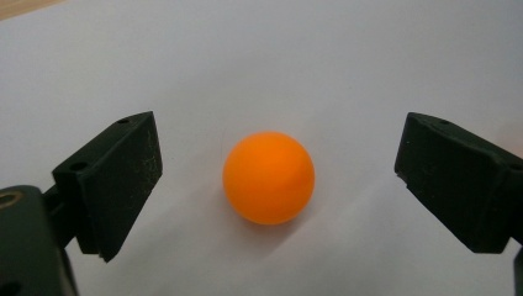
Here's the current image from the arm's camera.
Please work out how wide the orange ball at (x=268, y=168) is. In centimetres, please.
3.7 cm
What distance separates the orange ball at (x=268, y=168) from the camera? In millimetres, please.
102 mm
